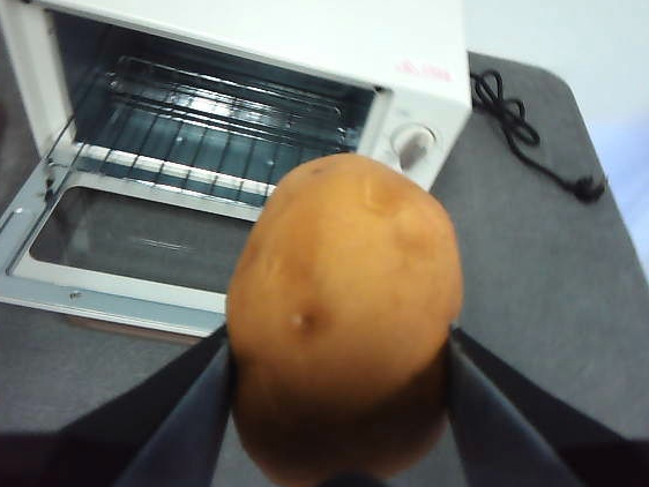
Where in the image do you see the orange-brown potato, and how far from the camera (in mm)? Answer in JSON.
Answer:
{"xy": [342, 308], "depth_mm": 104}

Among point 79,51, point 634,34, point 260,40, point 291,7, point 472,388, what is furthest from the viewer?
point 634,34

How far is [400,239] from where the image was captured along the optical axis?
0.113m

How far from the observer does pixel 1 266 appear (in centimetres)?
41.8

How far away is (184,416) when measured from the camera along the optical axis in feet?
0.306

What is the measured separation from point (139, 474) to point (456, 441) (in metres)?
0.070

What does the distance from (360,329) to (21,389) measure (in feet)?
1.288

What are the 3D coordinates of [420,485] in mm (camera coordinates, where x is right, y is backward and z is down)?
(77, -419, 194)

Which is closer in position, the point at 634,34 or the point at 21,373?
the point at 21,373

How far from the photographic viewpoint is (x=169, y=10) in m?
0.385

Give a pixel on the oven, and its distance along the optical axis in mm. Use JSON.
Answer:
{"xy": [255, 20], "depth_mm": 403}

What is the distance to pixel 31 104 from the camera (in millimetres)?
454

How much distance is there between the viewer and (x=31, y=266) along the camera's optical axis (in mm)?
431

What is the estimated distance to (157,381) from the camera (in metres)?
0.099

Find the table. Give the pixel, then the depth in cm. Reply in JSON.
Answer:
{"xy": [543, 308], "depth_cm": 55.3}

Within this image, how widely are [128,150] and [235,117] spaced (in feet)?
0.404

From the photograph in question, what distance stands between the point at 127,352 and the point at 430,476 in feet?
0.876

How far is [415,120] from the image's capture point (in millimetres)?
418

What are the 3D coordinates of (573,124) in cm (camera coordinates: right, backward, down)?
(38.2, -78.7, -18.4)

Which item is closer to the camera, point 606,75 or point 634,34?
point 634,34
